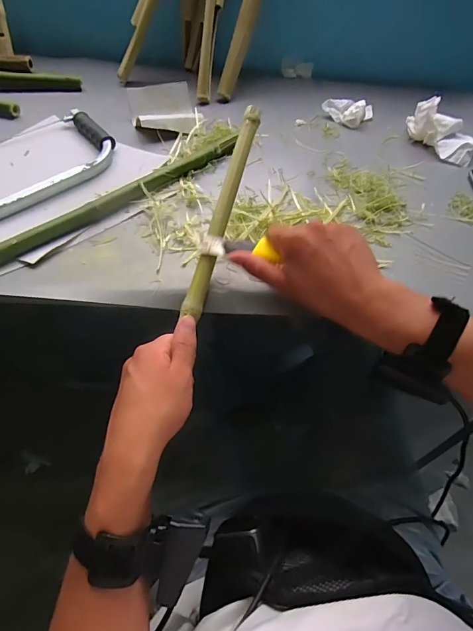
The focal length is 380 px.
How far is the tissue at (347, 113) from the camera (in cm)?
70.9
